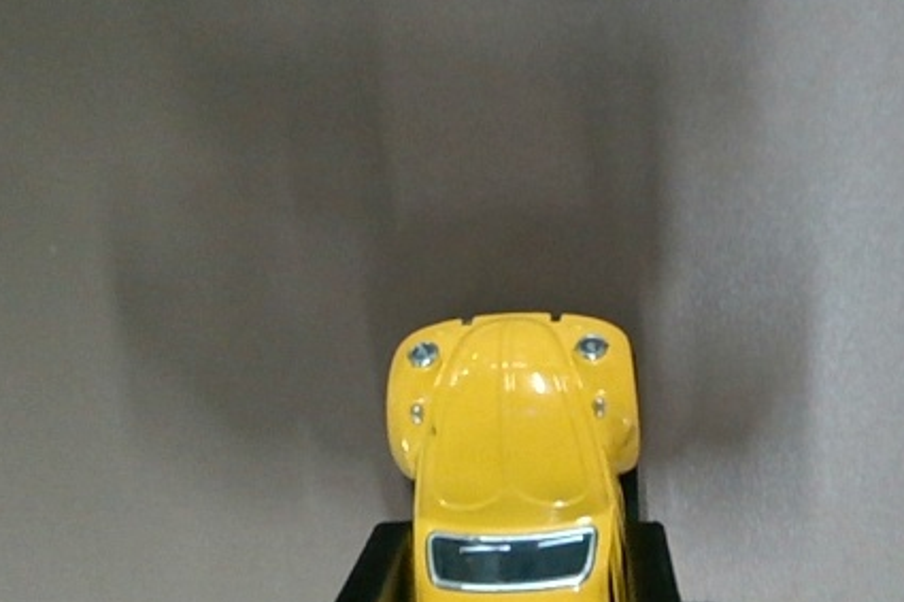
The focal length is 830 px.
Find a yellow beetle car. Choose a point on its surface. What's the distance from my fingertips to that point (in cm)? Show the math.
Where the fingertips would meet: at (520, 560), depth ≈ 16.4 cm
Yellow beetle car: at (511, 407), depth ≈ 13.6 cm
Ahead = object depth − fingertip depth = 13.6 − 16.4 = -2.8 cm
Right of the fingertips ≈ 0.0 cm
Down from the fingertips ≈ -3.6 cm
Total distance = √(ahead² + right² + down²) = √((-2.8)² + 0.0² + (-3.6)²) = 4.6 cm
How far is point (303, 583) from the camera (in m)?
0.18
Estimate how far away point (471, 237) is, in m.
0.16
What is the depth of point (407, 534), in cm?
15.2
